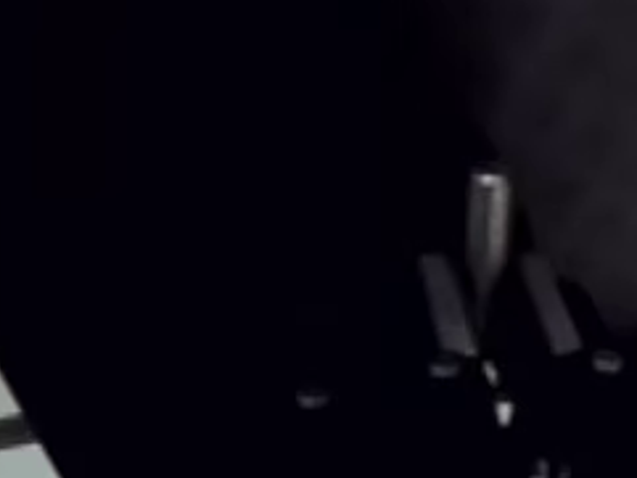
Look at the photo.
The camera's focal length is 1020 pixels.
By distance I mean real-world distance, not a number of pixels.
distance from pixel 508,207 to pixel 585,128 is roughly 0.02 meters
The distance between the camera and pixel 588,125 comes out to 0.17 meters.
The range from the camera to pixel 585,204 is 0.17 meters.
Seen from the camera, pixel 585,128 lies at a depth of 0.17 meters.
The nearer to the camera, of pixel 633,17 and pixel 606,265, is pixel 633,17.
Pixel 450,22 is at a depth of 0.16 meters.
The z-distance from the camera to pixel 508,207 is 0.16 meters.
